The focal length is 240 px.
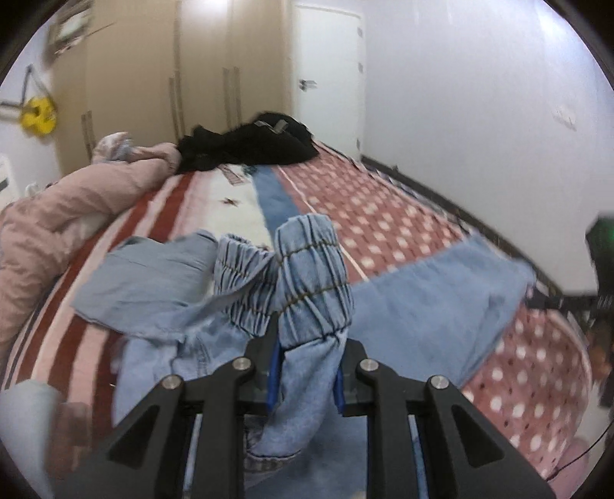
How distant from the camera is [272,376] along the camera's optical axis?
0.246 ft

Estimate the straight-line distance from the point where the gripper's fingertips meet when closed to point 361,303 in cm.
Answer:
14.1

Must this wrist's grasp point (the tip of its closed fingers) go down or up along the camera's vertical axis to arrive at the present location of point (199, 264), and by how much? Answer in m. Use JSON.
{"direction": "up", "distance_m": 0.027}

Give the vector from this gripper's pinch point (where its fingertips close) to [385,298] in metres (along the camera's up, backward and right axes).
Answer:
(-0.011, -0.127, 0.092)

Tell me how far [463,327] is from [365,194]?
42.2 centimetres

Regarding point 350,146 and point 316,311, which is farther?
point 350,146

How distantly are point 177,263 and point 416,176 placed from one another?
7.082ft

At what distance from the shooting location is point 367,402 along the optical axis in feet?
0.21

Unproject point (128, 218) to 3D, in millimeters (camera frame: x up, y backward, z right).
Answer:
(117, -548, -524)

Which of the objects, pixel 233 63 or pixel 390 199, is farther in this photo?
pixel 233 63

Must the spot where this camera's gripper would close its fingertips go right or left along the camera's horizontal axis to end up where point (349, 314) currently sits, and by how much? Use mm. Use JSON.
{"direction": "right", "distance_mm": 19}

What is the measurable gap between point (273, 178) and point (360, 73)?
243.2 cm

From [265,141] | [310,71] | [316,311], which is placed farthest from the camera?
[310,71]

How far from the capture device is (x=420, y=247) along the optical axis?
1.217ft

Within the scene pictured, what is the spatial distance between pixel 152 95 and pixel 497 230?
268.2 cm

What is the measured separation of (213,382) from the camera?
2.54 inches

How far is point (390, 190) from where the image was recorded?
23.03 inches

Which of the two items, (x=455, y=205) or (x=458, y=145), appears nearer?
(x=458, y=145)

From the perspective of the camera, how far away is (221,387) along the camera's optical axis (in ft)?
0.21

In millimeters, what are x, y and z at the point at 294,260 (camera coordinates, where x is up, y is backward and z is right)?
(-1, -96, -4)

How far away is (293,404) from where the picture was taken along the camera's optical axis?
81mm

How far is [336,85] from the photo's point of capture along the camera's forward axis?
2.06m

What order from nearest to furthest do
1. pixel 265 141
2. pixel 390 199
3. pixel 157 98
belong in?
pixel 390 199 < pixel 265 141 < pixel 157 98

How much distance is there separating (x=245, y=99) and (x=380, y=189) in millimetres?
1527

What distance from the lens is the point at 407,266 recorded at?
30.6 centimetres

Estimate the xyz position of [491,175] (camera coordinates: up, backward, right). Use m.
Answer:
(0.571, -1.156, 1.278)

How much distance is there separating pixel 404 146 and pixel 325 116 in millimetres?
956
